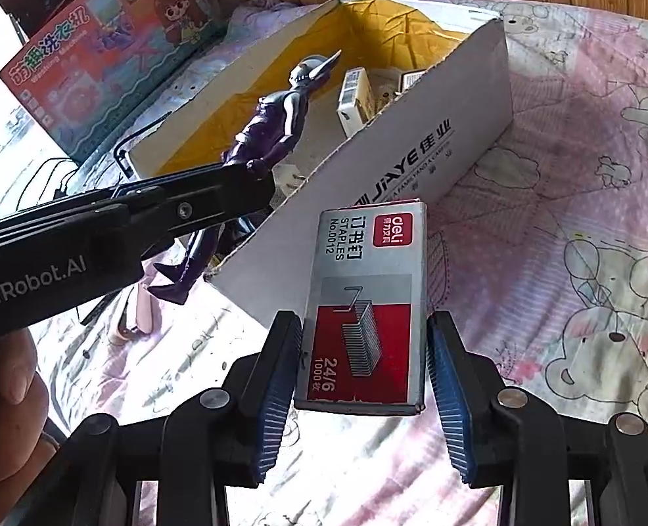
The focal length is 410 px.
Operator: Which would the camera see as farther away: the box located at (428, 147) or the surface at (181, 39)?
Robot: the surface at (181, 39)
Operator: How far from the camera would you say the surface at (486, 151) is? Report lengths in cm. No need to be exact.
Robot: approximately 35cm
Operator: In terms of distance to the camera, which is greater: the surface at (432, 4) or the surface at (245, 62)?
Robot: the surface at (245, 62)
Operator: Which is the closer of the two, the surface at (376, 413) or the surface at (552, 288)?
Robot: the surface at (376, 413)
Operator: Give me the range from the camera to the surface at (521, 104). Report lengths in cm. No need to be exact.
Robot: approximately 36cm
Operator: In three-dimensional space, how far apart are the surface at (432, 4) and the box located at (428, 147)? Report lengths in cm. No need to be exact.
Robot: approximately 16cm
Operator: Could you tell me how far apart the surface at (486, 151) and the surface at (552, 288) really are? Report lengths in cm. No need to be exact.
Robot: approximately 15cm
